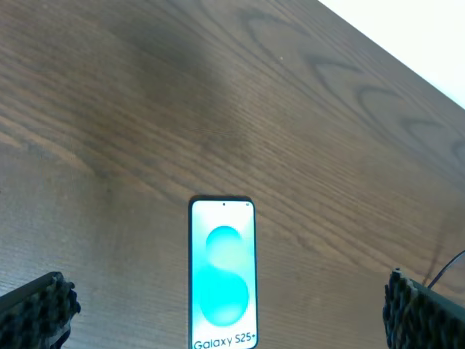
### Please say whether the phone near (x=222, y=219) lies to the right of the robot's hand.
no

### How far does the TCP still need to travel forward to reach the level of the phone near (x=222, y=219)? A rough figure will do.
Around 22 cm forward.

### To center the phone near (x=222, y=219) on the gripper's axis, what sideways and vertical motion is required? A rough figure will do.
Go 1 cm left and 12 cm down.

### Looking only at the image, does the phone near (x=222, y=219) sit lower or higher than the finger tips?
The phone near (x=222, y=219) is higher in the image.

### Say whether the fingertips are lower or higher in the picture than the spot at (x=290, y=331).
The fingertips are higher in the picture.

